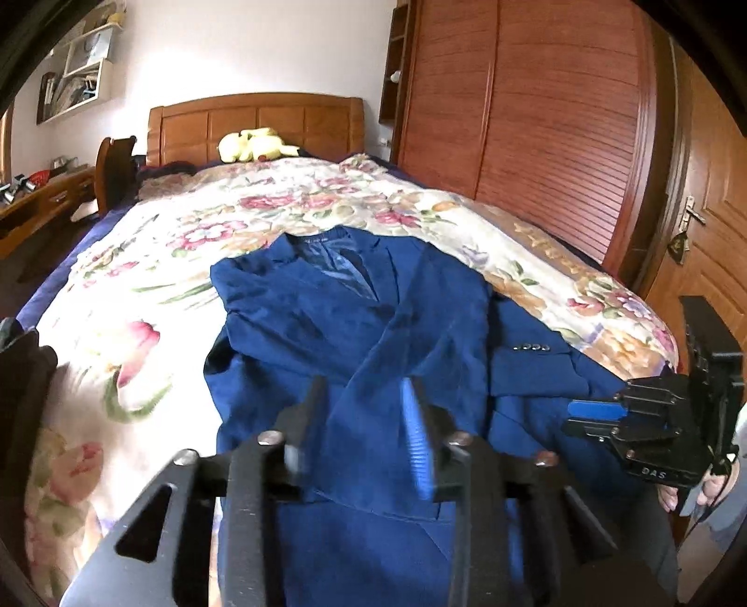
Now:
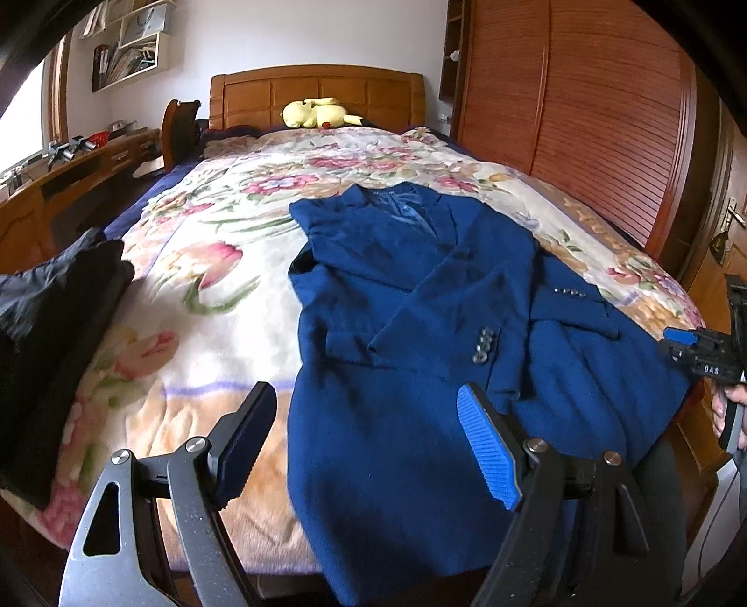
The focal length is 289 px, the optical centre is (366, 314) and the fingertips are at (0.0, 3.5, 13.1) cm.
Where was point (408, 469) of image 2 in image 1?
out of view
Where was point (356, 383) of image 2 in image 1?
[286, 526]
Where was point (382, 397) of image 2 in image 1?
[317, 543]
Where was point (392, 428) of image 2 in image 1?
[331, 582]
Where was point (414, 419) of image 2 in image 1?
[355, 567]
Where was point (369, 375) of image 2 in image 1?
[301, 514]
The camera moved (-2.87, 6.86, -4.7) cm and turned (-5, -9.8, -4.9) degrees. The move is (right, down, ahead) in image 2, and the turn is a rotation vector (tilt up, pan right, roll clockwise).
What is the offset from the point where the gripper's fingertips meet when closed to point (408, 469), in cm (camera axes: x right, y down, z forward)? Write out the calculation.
Match in image 1: out of view, so can't triangulate
Estimated depth ≈ 14.5 cm
Right of the camera ≈ 2.4 cm
Down from the camera ≈ 8.8 cm
Offset = (right, down, depth) - fingertips = (2.4, 8.8, 14.5) - (0.0, 3.5, 13.1) = (2.4, 5.3, 1.4) cm
Between the fingers? no
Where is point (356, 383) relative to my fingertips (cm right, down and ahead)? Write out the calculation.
Match in image 1: (286, 526)
Lens distortion: too large to triangulate
Estimated depth ≈ 19.7 cm
Right of the camera = (x - centre x) · depth / focal length = (356 - 366) · 19.7 / 289 = -0.7 cm
Down from the camera = (y - centre y) · depth / focal length = (383 - 314) · 19.7 / 289 = 4.7 cm
Offset = (right, down, depth) - fingertips = (-0.7, 4.7, 19.7) - (0.0, 3.5, 13.1) = (-0.7, 1.2, 6.6) cm
Between the fingers? no
